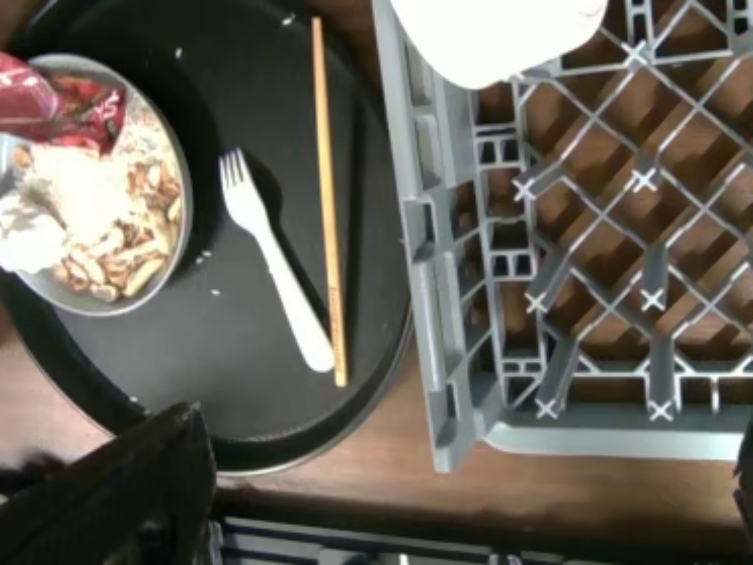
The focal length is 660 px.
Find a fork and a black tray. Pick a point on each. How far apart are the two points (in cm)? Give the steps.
Fork: at (241, 195), depth ≈ 43.9 cm
Black tray: at (195, 27), depth ≈ 43.3 cm
Difference across the image ≈ 11.5 cm
Depth difference = 43.9 - 43.3 = 0.6 cm
Distance = sqrt(difference across the image^2 + depth difference^2) = sqrt(11.5^2 + 0.6^2) = 11.5 cm
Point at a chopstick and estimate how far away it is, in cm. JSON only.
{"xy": [316, 27], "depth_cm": 39.8}
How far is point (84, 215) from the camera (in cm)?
46.9
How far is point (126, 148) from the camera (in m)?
0.448
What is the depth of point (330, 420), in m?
0.453
